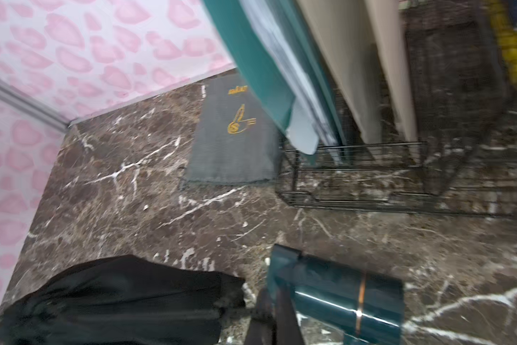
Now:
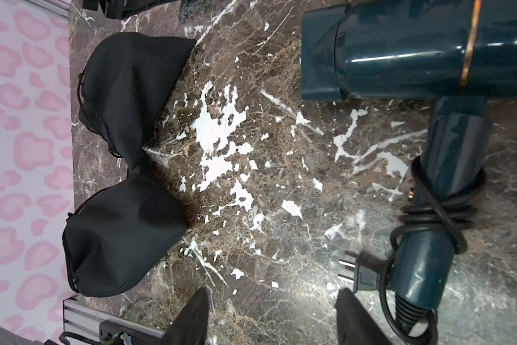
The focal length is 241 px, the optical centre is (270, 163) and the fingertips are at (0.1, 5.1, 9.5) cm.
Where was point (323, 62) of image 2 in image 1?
[281, 284]
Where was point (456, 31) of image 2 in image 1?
[353, 301]
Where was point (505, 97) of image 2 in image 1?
[379, 342]
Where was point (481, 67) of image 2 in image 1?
[365, 327]
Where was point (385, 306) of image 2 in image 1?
out of view
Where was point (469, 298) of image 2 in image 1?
out of view
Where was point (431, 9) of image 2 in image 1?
[342, 283]
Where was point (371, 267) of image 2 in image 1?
out of view
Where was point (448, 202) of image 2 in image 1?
out of view
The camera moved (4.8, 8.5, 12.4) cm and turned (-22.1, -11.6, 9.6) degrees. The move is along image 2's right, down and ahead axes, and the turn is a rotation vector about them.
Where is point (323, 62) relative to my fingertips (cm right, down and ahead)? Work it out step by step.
In image 1: (281, 284)
Lens distortion: small, but non-square pixels can throw off triangulation
Depth ≈ 19.4 cm
Right of the camera ≈ 4.3 cm
Down from the camera ≈ -7.6 cm
From the fingertips = (right, down, depth) - fingertips = (4.3, -7.6, 19.4) - (0.1, 5.1, 9.5) = (4.2, -12.7, 9.9) cm
If I closed now, would that point be between the fingertips? no
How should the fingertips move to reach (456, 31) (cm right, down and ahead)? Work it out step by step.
In image 1: (353, 301)
Lens distortion: small, but non-square pixels can throw off triangulation
Depth ≈ 13.5 cm
Right of the camera ≈ 10.4 cm
Down from the camera ≈ -6.9 cm
From the fingertips = (right, down, depth) - fingertips = (10.4, -6.9, 13.5) - (0.1, 5.1, 9.5) = (10.3, -12.0, 4.0) cm
If I closed now, would that point be between the fingertips? no
